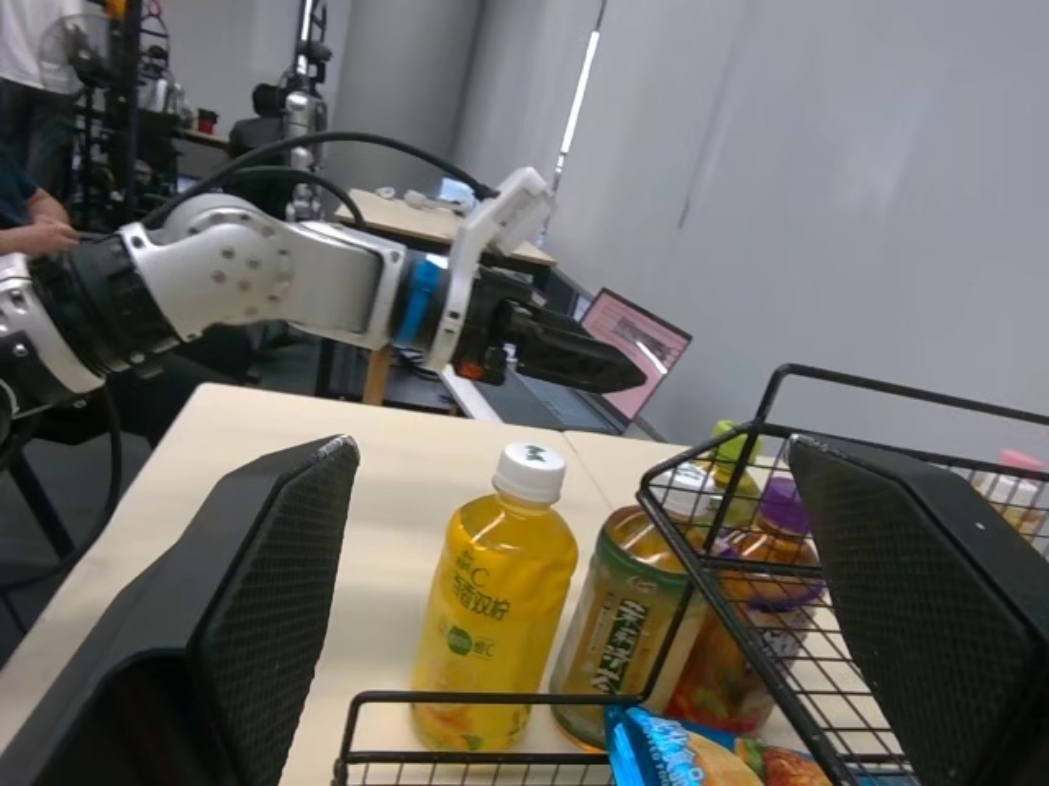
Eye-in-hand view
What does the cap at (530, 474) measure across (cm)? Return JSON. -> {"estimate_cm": 3.0}
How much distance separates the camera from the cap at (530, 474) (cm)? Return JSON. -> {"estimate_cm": 28.5}
